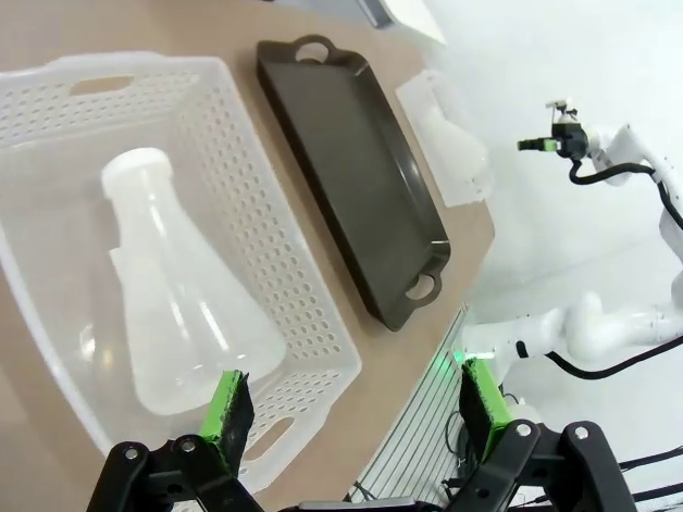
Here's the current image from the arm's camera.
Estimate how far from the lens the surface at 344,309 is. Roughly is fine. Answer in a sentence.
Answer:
The photo places the surface at 344,309 at a depth of 45 cm.
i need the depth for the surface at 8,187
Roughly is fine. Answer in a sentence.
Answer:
The depth at the surface at 8,187 is 19 cm.
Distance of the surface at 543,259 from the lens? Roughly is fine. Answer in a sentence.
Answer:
In camera coordinates, the surface at 543,259 has a depth of 167 cm.
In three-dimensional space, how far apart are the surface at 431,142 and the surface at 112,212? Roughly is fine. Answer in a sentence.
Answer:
The distance separating the surface at 431,142 and the surface at 112,212 is roughly 65 cm.
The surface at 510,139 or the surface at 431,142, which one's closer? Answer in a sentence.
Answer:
Of the surface at 431,142 and the surface at 510,139, the shallower in depth is the surface at 431,142.
